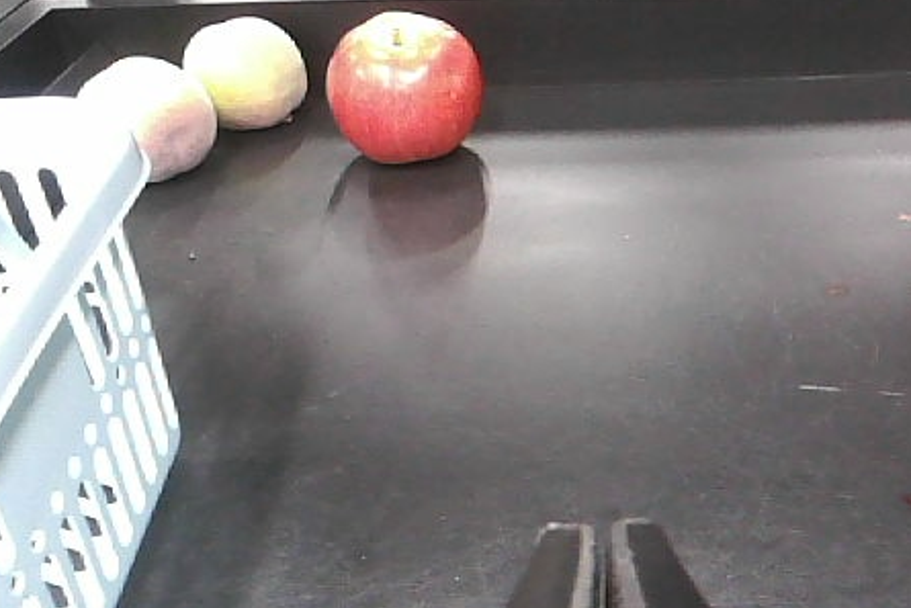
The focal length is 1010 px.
Q1. Work out how far the basket located at (56, 400) is from the camera's viewpoint.
A1. 13.4 in.

Q2. Please estimate how far the glossy red apple located at (402, 72) lies from the basket located at (56, 400).
A2. 14.4 in.

Q3. To pick up the glossy red apple located at (402, 72), how wide is it across?
A3. 4.0 in.

Q4. If I'm looking through this camera, how far away is the glossy red apple located at (402, 72)?
A4. 25.4 in.

